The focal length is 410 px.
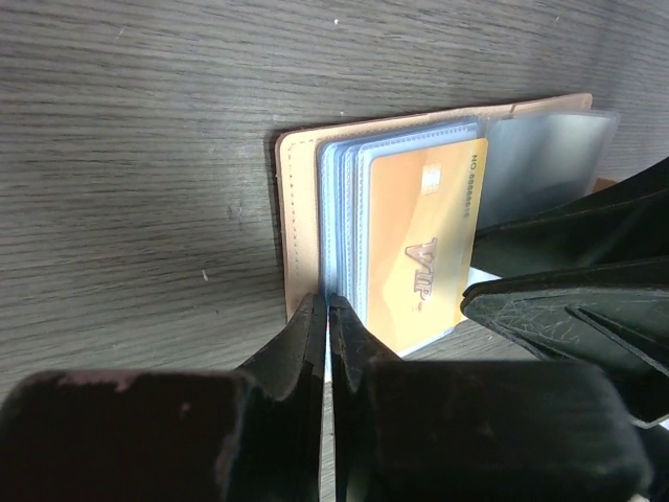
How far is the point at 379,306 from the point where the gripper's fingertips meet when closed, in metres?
0.021

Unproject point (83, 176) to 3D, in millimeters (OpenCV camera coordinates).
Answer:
(-62, -19, 100)

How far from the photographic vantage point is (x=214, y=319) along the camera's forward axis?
135 mm

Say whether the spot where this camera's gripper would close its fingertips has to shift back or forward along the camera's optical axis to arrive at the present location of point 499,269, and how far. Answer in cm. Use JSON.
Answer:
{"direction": "forward", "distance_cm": 3.0}

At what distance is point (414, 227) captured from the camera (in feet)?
0.485

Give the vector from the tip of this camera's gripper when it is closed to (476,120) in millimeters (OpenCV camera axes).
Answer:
(55, -67, 1)

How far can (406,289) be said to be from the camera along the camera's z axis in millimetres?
157

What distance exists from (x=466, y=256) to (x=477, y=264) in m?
0.012

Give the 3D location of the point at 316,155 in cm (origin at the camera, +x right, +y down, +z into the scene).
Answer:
(-0.6, -3.0, 12.8)

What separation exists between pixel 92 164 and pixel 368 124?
0.266 ft

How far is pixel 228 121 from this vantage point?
4.46 inches

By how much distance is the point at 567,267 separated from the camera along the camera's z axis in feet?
0.565

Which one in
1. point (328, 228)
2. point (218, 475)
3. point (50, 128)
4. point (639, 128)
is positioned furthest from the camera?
point (639, 128)

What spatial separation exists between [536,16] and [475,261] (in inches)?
3.97

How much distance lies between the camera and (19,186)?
0.308 ft

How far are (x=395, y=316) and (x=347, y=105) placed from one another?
80mm

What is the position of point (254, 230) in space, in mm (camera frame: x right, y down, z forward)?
(-26, -7, 130)

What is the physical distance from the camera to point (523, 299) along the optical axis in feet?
0.465

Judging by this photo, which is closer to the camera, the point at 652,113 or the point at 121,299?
the point at 121,299

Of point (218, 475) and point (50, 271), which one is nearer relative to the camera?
point (218, 475)

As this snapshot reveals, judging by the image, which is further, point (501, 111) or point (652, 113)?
point (652, 113)

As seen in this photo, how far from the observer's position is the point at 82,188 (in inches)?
3.96

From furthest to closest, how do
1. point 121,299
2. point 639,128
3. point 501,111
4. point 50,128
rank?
point 639,128 > point 501,111 > point 121,299 > point 50,128

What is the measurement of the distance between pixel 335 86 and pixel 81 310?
3.84 inches

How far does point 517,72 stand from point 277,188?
0.113 metres

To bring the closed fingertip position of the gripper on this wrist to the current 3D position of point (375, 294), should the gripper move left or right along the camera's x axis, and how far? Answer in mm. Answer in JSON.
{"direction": "right", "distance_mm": 18}

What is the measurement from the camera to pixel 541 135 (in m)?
0.171
